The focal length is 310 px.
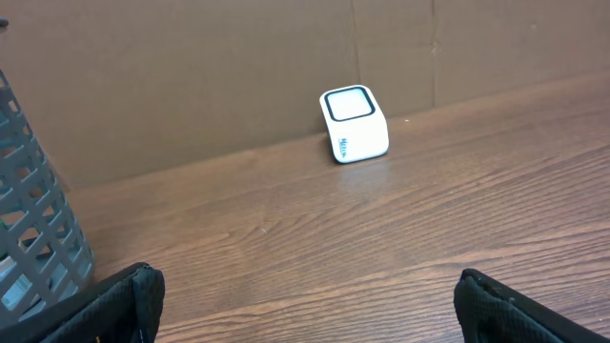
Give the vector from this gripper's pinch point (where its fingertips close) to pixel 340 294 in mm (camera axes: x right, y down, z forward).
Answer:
(33, 81, 193)

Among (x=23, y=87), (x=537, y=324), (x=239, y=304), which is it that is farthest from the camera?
(x=23, y=87)

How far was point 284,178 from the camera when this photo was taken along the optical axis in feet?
1.637

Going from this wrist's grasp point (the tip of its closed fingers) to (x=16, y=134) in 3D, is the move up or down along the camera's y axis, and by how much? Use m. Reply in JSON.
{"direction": "up", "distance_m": 0.066}

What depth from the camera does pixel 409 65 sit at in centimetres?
59.0

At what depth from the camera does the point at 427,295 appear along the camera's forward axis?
0.270 m

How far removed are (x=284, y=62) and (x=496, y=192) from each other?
405 millimetres

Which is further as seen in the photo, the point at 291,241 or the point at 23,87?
the point at 23,87

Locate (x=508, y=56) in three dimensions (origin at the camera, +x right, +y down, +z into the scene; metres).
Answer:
(0.395, -0.227, 0.599)

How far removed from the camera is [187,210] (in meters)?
0.473

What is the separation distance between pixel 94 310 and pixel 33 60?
0.677m

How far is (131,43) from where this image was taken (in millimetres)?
535

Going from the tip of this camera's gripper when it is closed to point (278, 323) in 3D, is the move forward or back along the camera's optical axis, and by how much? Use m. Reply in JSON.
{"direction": "forward", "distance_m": 0.180}

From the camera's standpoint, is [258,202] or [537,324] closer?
[537,324]

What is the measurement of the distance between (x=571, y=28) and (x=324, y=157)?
0.537 m

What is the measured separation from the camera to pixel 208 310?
30.3 centimetres

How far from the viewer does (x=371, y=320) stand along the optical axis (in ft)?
0.858

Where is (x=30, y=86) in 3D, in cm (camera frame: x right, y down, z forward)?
(-50.2, -15.7, 55.9)

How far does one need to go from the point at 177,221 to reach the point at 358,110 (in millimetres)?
326

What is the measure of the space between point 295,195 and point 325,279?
16.2 centimetres

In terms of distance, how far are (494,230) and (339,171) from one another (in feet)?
0.739

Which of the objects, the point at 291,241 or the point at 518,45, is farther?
the point at 518,45

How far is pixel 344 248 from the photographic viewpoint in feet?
1.116

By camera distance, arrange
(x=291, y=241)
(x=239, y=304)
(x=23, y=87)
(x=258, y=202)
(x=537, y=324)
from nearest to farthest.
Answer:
1. (x=537, y=324)
2. (x=239, y=304)
3. (x=291, y=241)
4. (x=258, y=202)
5. (x=23, y=87)

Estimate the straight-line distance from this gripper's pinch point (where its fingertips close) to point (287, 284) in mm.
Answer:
232

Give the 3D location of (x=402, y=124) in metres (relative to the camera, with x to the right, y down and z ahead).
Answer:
(0.183, -0.091, 0.587)

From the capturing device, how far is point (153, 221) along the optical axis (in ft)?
1.526
